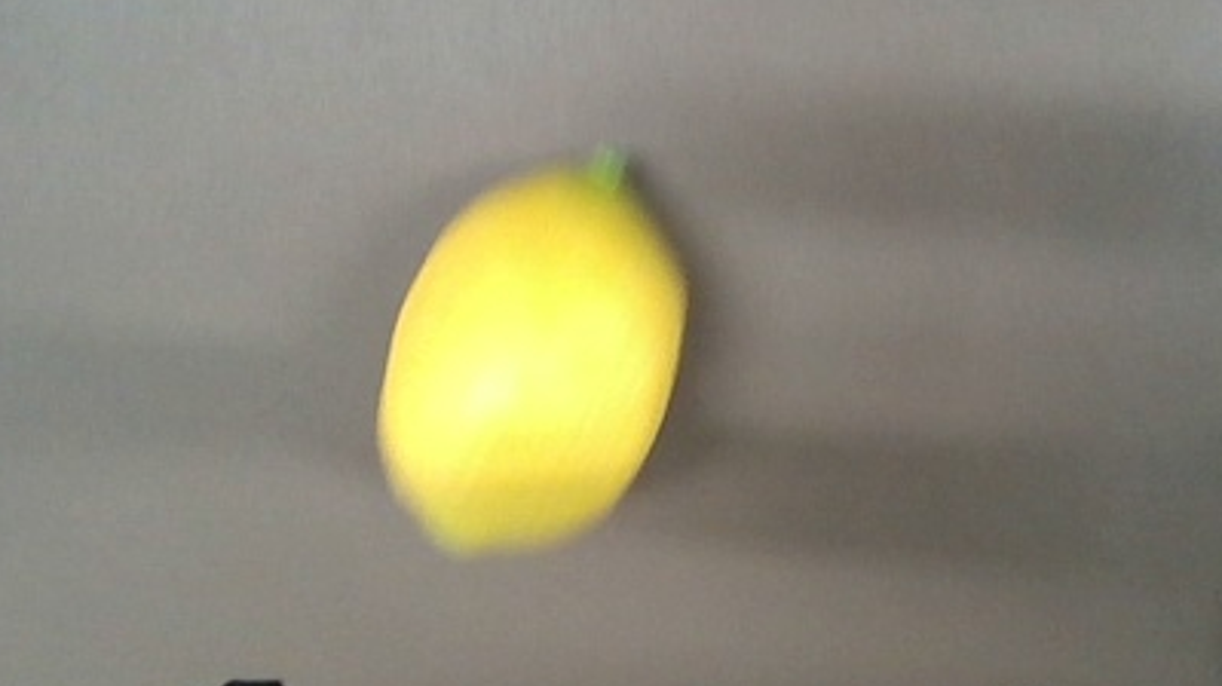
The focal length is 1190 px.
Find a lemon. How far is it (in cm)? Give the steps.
Location: (534, 359)
Opposite edges: (398, 311), (671, 395)
Size in pixels = √((671 − 398)² + (395 − 311)²) = 286 px
Real size ≈ 6.1 cm
Depth = focal length × real size / size in pixels = 1190 × 6.1 / 286 = 25.4 cm
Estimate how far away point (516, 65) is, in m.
0.29
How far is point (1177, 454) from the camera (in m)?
0.31
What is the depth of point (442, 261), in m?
0.25
